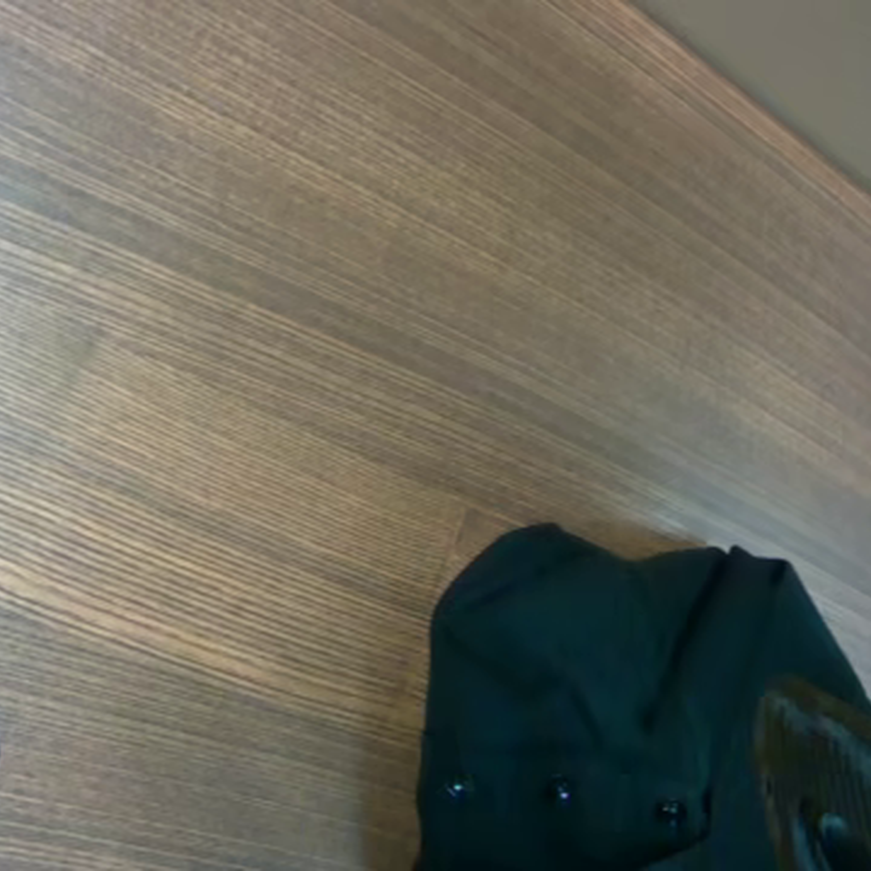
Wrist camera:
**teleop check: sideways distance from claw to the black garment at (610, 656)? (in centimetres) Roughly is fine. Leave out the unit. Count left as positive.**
-9

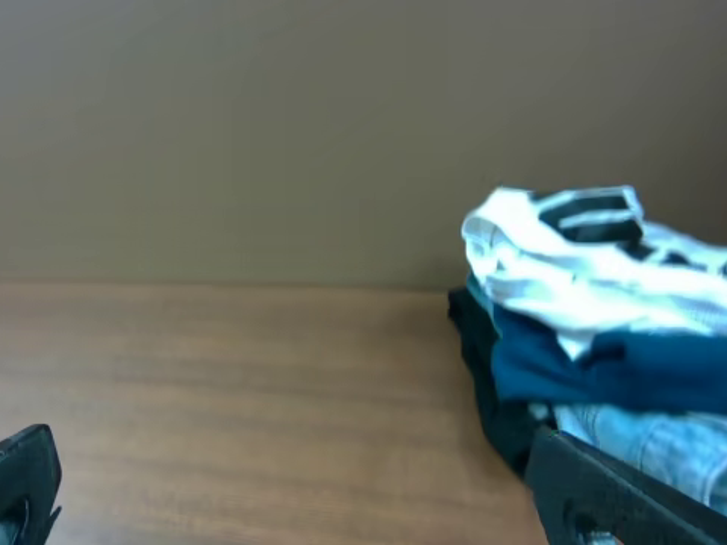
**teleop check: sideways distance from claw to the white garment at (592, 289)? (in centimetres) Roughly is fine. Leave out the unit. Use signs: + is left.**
-20

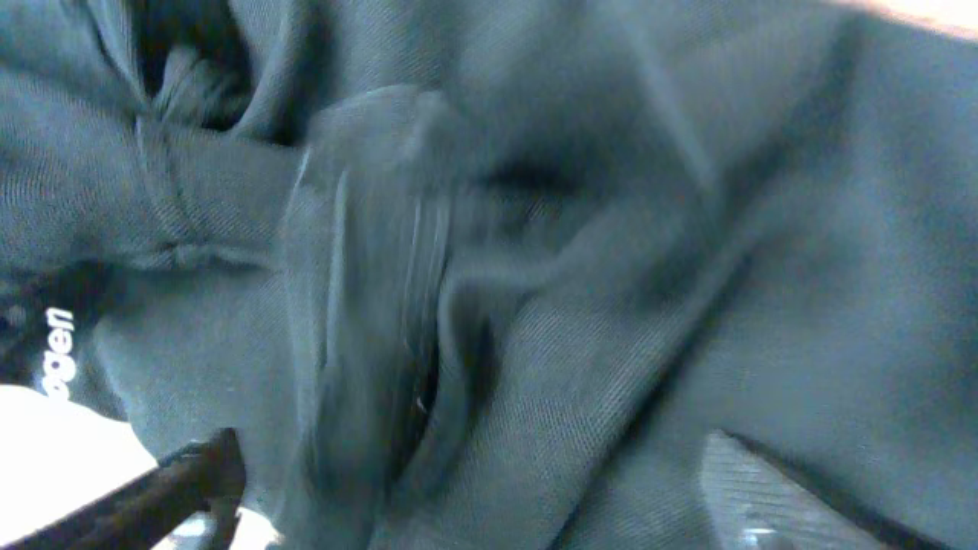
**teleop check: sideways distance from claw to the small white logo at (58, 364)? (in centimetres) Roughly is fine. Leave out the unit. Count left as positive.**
14

